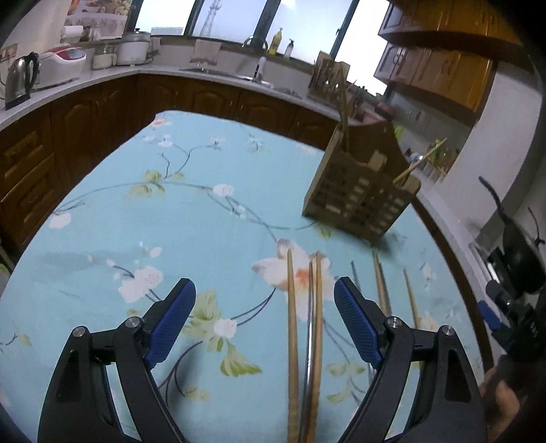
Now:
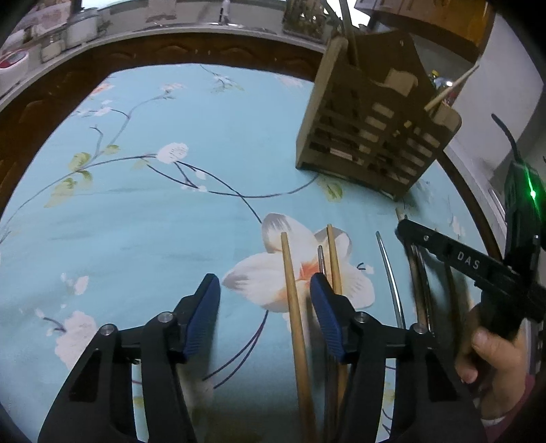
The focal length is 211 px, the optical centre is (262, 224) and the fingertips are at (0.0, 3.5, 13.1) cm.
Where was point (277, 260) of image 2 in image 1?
[283, 263]
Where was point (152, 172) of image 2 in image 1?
[210, 199]
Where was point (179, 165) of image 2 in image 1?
[228, 199]
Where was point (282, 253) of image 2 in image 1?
[287, 260]
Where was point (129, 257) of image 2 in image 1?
[193, 244]
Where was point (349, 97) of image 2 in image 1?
[341, 172]
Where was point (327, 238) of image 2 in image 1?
[316, 258]
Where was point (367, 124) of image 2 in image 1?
[351, 190]
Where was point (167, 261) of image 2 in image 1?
[217, 251]
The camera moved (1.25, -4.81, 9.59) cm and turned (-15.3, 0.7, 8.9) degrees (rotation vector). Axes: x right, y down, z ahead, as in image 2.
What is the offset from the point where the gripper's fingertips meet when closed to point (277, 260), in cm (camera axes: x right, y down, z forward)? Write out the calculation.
In image 1: (283, 263)
Lens distortion: small
Without the rotation = (283, 263) rotated by (15.3, -0.7, -8.9) degrees = (282, 203)
Disparity in y = 203 - 260 = -57 px
Pixels from centre = 203 - 224 = -21 px
Depth = (focal length * move down - pixels from centre * move ahead) / disparity = (211 * (-4.81) - (-21) * 9.59) / (-57) = (-1014.91 - (-201.39)) / (-57) = -813.52 / (-57) = 14.3 cm
Right of the camera = (x - centre x) * depth / focal length = (277 - 262) * 14.3 / 211 = 1.0 cm
Down from the camera = (y - centre y) * depth / focal length = (260 - 224) * 14.3 / 211 = 2.4 cm
Offset = (right, down, depth) - fingertips = (1.0, 2.4, 14.3) - (0.0, 3.5, 13.1) = (1.0, -1.1, 1.2) cm
Between the fingers? maybe
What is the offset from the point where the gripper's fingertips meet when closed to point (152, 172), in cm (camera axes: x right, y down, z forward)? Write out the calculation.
In image 1: (210, 199)
Lens distortion: too large to triangulate
Estimated depth ~ 16.4 cm
Right of the camera ~ -9.8 cm
Down from the camera ~ -4.6 cm
Offset = (right, down, depth) - fingertips = (-9.8, -4.6, 16.4) - (0.0, 3.5, 13.1) = (-9.8, -8.1, 3.3) cm
Between the fingers? no
